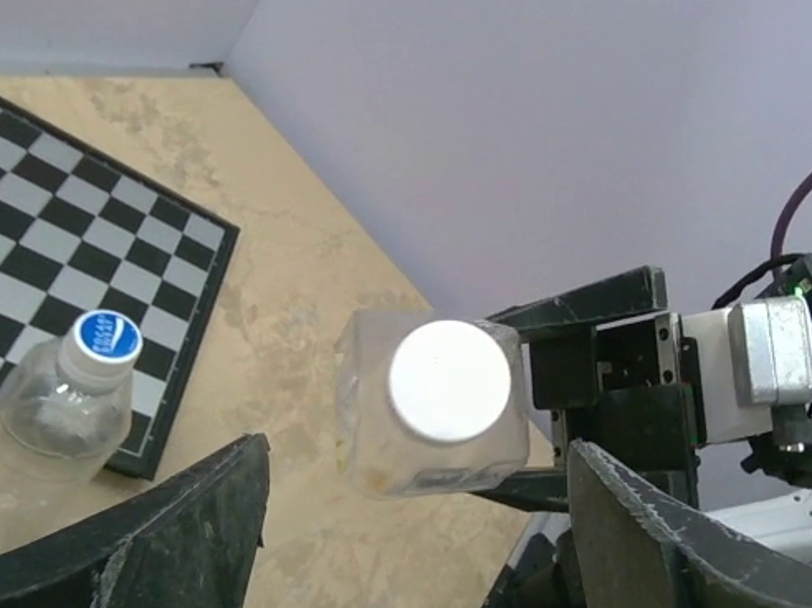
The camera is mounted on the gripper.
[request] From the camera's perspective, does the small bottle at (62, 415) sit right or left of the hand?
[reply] Left
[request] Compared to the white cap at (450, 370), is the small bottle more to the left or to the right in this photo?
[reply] Left
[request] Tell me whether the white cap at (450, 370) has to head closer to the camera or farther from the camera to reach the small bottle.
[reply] Farther
